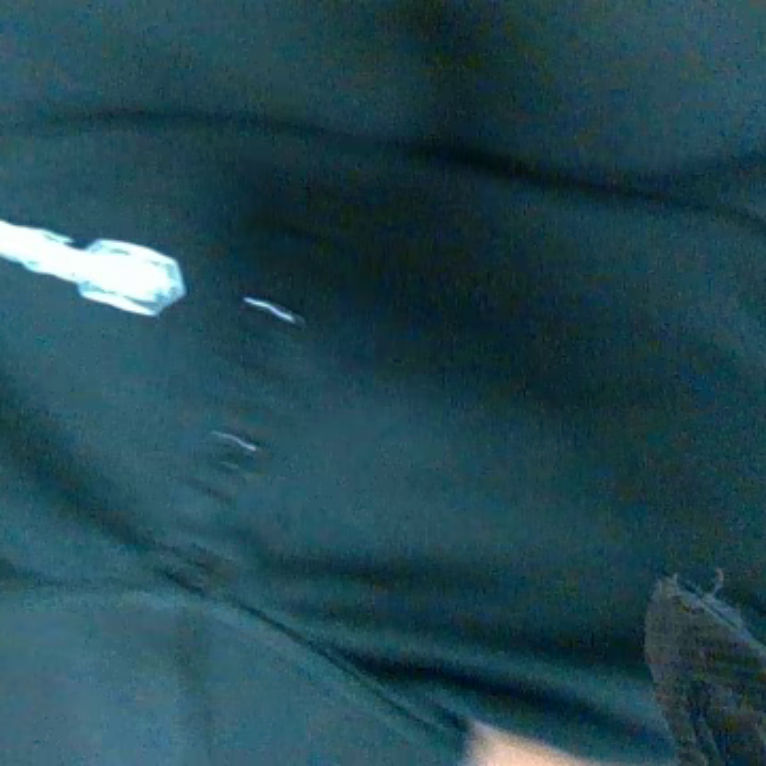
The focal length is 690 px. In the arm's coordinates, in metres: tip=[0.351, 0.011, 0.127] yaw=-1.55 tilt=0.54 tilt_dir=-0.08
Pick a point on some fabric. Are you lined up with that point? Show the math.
Fabric: pixel (558, 360)
Where the gripper would land: (276, 527)
Gap right in the image ≈ 0.098 m
Gap up in the image ≈ 0.057 m
Image right, in the arm's axes = (cos(yaw), sin(yaw)) = (cos(-1.55), sin(-1.55)) = (0.021, -1.000)
Image up, in the arm's axes = (-sin(yaw), cos(yaw)) = (1.000, 0.021)
Move = gap right * image right + gap up * image up = 0.098 * (0.021, -1.000) + 0.057 * (1.000, 0.021) = (0.059, -0.097) m
Target = tip + move = (0.351, 0.011) + (0.059, -0.097) = (0.410, -0.086) m
Distance to move = sqrt(0.059^2 + (-0.097)^2) = 0.114 m
Lined up (within 0.02 m)? 0.114 >= 0.02, so no
